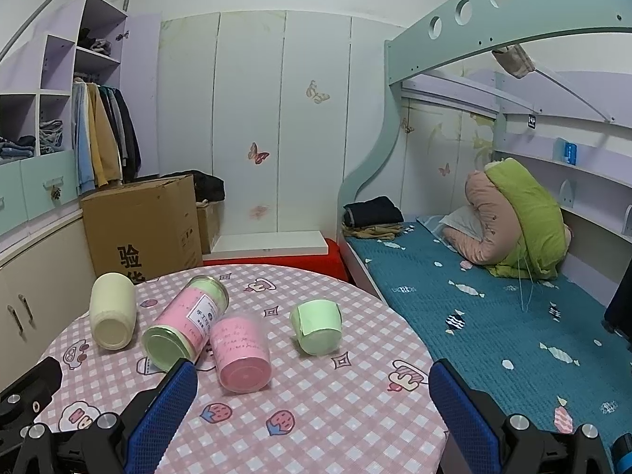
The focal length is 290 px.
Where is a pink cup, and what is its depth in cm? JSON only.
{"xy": [239, 342], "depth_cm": 28.1}
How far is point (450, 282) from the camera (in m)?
1.143
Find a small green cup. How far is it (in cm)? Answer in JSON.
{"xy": [317, 319], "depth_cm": 32.7}
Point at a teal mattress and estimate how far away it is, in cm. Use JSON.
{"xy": [549, 363], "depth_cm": 64.1}
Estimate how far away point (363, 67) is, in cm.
137.7
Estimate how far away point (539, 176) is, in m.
1.252
